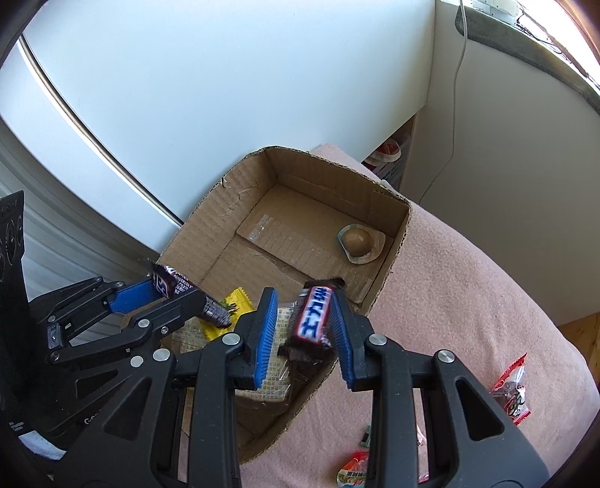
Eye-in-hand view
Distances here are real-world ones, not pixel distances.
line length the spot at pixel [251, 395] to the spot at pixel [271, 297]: 4 inches
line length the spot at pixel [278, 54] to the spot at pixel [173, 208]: 7 inches
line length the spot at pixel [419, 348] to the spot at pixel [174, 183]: 11 inches
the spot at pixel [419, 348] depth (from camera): 7 inches
